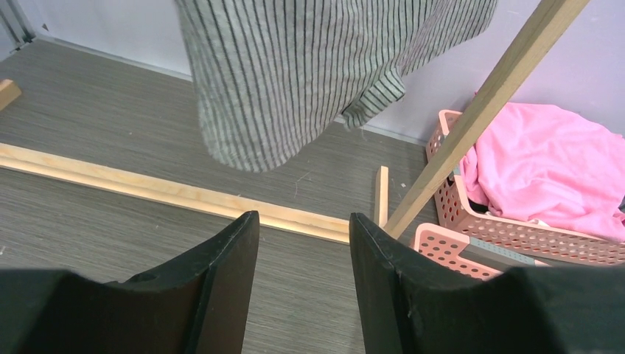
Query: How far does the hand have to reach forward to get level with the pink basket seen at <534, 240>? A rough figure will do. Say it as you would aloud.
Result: Thirteen centimetres.
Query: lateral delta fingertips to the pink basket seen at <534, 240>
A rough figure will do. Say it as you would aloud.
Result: Thirty-one centimetres to the right.
